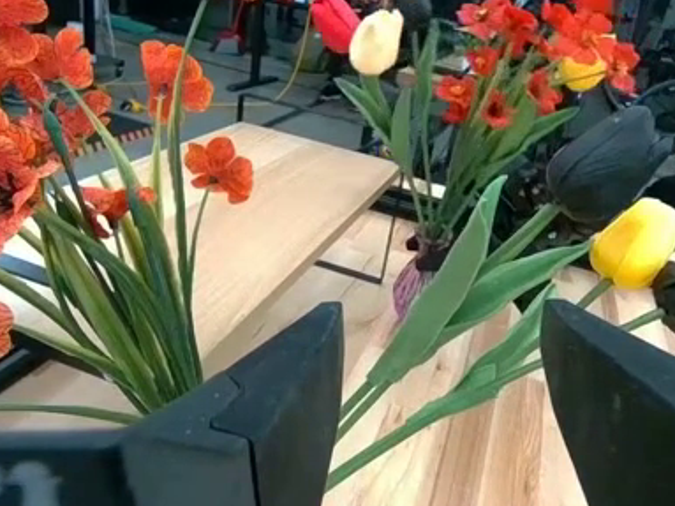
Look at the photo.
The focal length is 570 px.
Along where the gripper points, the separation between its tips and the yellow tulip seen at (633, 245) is 15 centimetres.
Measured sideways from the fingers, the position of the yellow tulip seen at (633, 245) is 10 centimetres right.
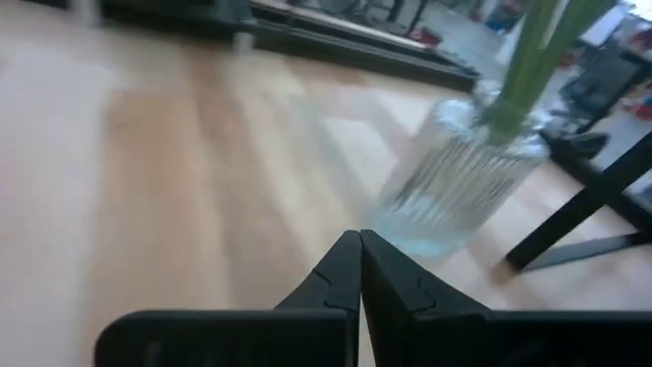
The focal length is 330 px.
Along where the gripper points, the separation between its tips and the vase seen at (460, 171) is 4 centimetres.
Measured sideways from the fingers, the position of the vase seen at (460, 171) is 5 centimetres right.
